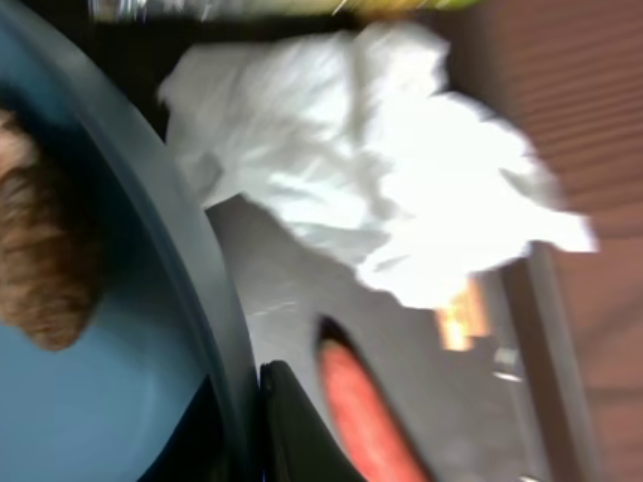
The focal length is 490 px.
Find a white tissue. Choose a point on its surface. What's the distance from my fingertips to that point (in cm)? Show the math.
Where the fingertips would meet: pixel (245, 386), depth: about 9.5 cm
White tissue: pixel (401, 180), depth: about 15.0 cm
Forward = object depth - fingertip depth = 15.0 - 9.5 = 5.5 cm
Right of the fingertips: about 4.8 cm
Down from the fingertips: about -4.4 cm
Distance = sqrt(forward^2 + right^2 + down^2) = sqrt(5.5^2 + 4.8^2 + (-4.4)^2) = 8.5 cm
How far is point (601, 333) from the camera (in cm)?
18.8
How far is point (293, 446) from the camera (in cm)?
6.1
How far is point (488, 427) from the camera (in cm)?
18.8
